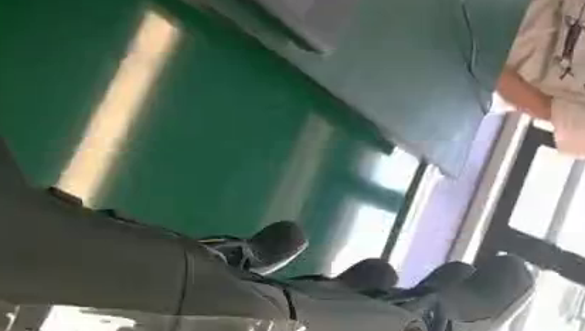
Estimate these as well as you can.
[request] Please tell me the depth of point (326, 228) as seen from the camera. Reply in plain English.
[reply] Point (326, 228) sits 638 mm from the camera.
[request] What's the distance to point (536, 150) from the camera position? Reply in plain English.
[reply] Point (536, 150) sits 3241 mm from the camera.
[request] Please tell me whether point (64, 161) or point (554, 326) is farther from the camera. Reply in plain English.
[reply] Looking at point (64, 161) and point (554, 326), the one further back is point (554, 326).
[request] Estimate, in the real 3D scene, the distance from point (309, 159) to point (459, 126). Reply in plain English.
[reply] A string stretched from point (309, 159) to point (459, 126) would measure 241 mm.
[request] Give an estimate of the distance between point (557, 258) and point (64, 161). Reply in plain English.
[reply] Point (557, 258) and point (64, 161) are 3023 mm apart.
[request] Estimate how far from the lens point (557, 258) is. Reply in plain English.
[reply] Point (557, 258) sits 2984 mm from the camera.
